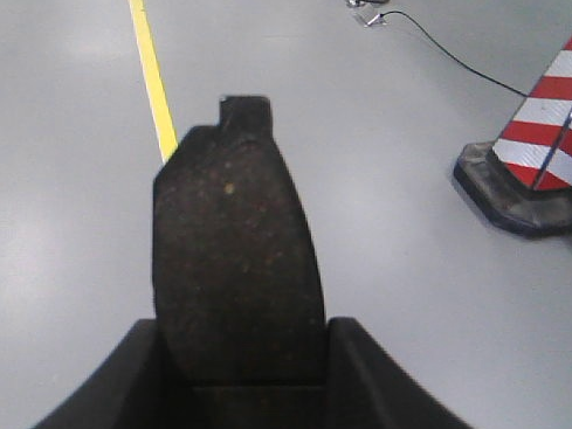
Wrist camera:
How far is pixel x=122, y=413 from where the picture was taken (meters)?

Pixel x=122, y=413 has a depth from the camera of 0.09 m.

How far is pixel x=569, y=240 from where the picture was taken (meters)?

Pixel x=569, y=240 has a depth from the camera of 1.67 m.

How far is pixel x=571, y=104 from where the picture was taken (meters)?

Pixel x=571, y=104 has a depth from the camera of 1.50 m.

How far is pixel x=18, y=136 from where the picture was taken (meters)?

Pixel x=18, y=136 has a depth from the camera of 1.70 m.

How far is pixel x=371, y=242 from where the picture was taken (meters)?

Pixel x=371, y=242 has a depth from the camera of 1.57 m.

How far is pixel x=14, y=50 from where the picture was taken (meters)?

Pixel x=14, y=50 has a depth from the camera of 2.03 m.

